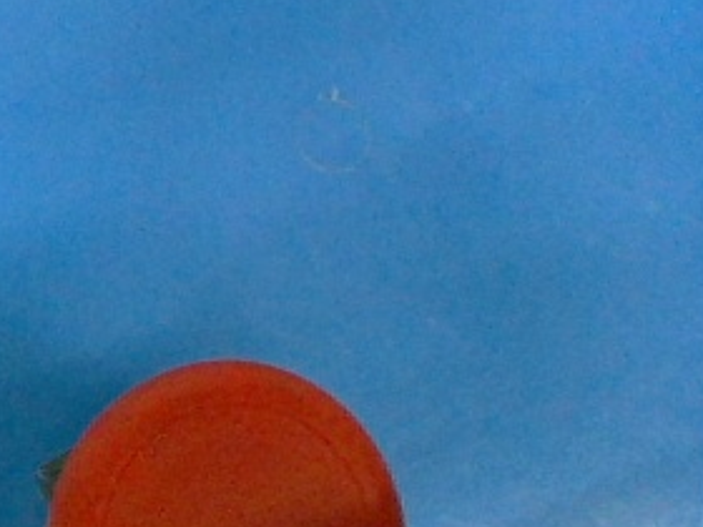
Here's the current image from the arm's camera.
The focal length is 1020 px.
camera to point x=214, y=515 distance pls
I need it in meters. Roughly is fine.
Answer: 0.11
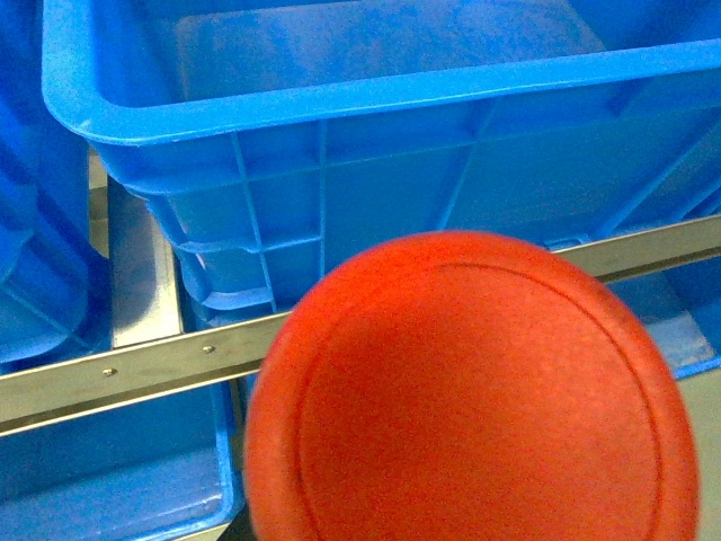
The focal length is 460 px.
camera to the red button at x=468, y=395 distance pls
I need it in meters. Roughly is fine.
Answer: 0.08
